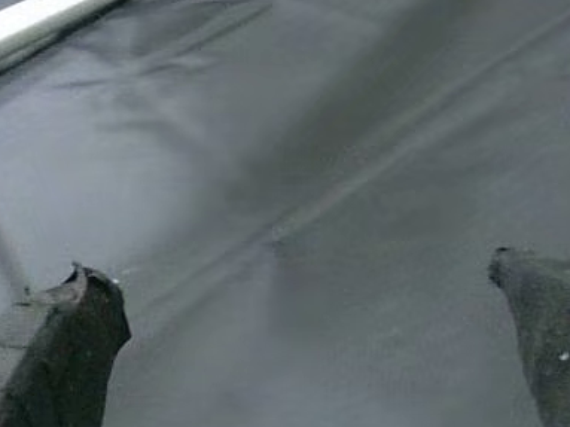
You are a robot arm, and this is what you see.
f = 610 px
The point at (368, 146) sits 31 centimetres from the camera.
In this image, the depth of the creased black cloth at pixel (390, 159) is roughly 30 centimetres.
The camera is separated from the point at (454, 417) by 18 centimetres.
The z-distance from the camera to the point at (405, 293) is 23 centimetres.
The point at (106, 375) sits 9 centimetres from the camera.
Comparing how far the point at (26, 424) and the point at (140, 95) are from the camera, the farther is the point at (140, 95).
From where the picture was taken, the point at (9, 29) is about 45 centimetres away.
